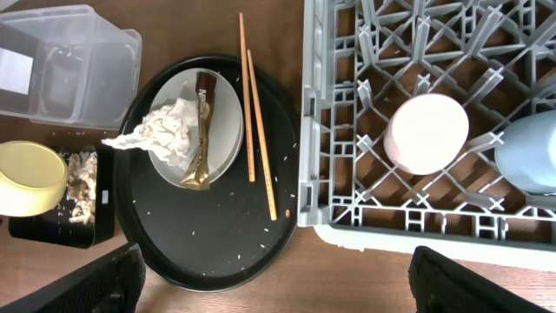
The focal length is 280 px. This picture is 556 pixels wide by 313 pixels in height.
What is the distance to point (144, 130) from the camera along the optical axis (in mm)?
445

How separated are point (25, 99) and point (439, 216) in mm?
804

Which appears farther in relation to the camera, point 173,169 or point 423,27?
point 173,169

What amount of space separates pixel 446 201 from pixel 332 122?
15.9cm

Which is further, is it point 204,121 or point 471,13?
point 204,121

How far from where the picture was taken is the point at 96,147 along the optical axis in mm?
551

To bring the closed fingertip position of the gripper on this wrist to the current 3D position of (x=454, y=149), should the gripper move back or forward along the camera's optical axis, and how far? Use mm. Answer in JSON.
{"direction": "forward", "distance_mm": 137}

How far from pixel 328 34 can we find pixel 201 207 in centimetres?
31.1

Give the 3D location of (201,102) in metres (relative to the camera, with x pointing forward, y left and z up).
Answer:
(0.424, 0.111, 0.081)

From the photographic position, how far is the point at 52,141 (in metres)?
0.611

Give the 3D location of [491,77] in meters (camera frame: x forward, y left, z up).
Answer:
(0.233, -0.180, 0.065)

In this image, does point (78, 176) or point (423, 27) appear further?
point (78, 176)

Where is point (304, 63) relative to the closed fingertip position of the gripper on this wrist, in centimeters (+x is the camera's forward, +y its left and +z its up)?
(19.4, -3.0, 13.0)

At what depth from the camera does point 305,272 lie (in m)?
0.376

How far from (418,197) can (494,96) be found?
0.137 m

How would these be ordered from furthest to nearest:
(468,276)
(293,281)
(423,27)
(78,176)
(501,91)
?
(78,176) > (293,281) > (501,91) > (423,27) > (468,276)

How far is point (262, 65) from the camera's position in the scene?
425mm

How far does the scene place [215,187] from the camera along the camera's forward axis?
1.432 feet

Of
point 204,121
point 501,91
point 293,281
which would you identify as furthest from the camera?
point 204,121

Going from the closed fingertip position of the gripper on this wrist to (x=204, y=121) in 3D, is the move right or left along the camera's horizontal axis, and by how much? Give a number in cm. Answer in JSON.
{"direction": "left", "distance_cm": 10.7}

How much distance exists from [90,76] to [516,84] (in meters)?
0.559

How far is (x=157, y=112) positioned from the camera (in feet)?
1.501

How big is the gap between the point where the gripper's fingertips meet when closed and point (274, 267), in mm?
322

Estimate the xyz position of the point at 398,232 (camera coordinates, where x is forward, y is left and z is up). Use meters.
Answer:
(0.318, -0.139, -0.087)

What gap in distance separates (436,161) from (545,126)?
8.1 centimetres

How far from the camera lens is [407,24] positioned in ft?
1.087

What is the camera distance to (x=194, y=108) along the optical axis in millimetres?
445
